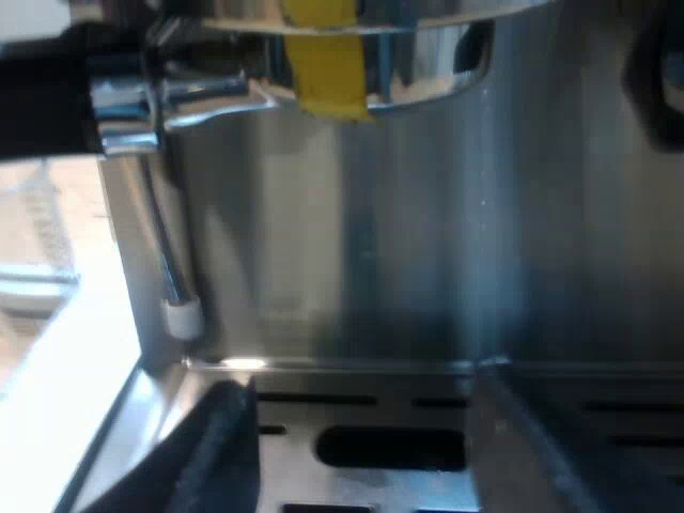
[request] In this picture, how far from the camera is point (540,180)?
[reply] 8.6 in
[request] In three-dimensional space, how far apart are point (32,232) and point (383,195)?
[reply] 6.9 in
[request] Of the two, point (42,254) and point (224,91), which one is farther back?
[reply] point (42,254)
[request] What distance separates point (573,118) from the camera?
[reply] 8.2 in
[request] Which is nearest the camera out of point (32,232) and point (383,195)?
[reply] point (383,195)
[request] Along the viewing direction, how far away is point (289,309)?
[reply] 9.9 in
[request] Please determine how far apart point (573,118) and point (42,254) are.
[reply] 9.6 in
